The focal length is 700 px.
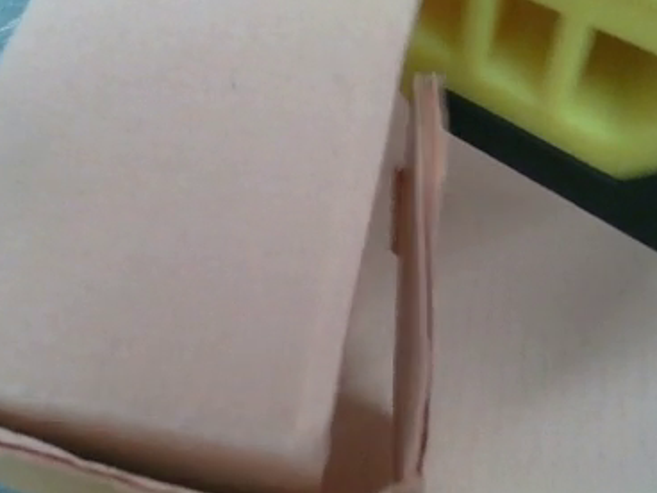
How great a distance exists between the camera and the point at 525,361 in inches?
6.22

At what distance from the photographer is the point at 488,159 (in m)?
0.18

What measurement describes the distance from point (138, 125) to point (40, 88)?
0.01m

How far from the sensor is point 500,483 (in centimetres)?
14.4

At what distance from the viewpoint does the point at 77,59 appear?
63 mm

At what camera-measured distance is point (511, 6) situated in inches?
3.19

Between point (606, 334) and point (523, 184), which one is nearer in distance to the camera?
point (606, 334)

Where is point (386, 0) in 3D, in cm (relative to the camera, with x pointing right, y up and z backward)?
(0.5, 2.2, -6.7)

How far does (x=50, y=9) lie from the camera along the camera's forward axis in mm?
66

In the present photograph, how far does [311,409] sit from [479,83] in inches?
2.08

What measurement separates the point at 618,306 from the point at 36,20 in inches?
5.57

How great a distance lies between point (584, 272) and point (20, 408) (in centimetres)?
14.8

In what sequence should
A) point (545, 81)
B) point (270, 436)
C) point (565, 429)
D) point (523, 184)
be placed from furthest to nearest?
point (523, 184)
point (565, 429)
point (545, 81)
point (270, 436)

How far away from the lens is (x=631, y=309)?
165mm

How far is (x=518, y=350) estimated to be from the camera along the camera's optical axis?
0.16 metres

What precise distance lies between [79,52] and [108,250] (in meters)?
0.02

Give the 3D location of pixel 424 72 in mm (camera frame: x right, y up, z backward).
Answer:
(12, 21, -90)

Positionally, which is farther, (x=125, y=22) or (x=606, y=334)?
(x=606, y=334)

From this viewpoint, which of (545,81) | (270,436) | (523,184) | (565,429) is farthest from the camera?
(523,184)

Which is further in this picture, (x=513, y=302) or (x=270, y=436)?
(x=513, y=302)

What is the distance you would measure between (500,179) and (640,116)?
4.28 inches

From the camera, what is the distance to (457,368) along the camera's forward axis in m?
0.16

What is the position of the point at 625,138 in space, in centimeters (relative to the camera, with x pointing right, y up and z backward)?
(3.1, 1.1, -7.6)
